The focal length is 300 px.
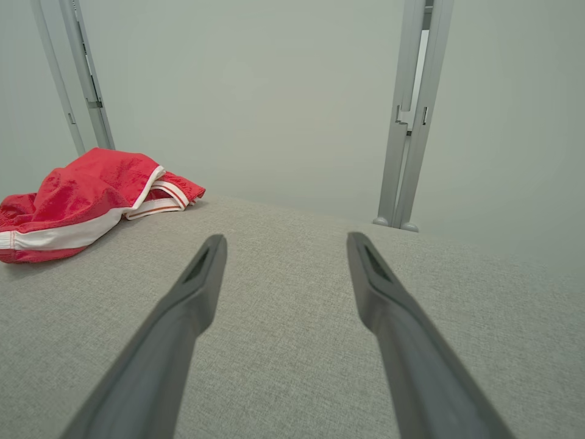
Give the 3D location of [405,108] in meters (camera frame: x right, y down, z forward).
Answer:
(0.235, -0.231, 0.633)

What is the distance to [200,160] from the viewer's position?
924mm

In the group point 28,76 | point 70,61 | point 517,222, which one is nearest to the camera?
point 517,222

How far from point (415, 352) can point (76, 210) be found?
43.6 centimetres

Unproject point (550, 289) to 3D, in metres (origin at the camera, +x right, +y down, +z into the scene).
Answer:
(0.269, 0.073, 0.320)

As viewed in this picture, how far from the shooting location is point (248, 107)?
780 mm

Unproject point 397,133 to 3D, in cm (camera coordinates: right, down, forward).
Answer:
(22.7, -18.6, 66.0)

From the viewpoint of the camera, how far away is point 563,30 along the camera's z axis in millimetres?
485

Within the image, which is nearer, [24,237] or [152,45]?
[24,237]

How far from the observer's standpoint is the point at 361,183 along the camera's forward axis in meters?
0.74

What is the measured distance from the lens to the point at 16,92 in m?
0.80

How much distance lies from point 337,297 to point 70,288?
0.947ft

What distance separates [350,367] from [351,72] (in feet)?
1.97

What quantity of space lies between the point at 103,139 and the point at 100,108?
110 millimetres

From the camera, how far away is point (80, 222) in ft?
1.18

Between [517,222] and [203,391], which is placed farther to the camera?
[517,222]

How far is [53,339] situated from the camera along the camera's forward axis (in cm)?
25.5

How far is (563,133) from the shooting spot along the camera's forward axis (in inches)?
21.32

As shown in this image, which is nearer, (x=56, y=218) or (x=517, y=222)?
(x=56, y=218)

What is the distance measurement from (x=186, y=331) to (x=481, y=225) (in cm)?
73.1

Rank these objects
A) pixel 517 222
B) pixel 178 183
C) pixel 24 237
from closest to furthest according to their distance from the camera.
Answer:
pixel 24 237
pixel 178 183
pixel 517 222

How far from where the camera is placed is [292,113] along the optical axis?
736 mm

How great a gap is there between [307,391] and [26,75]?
114.1cm
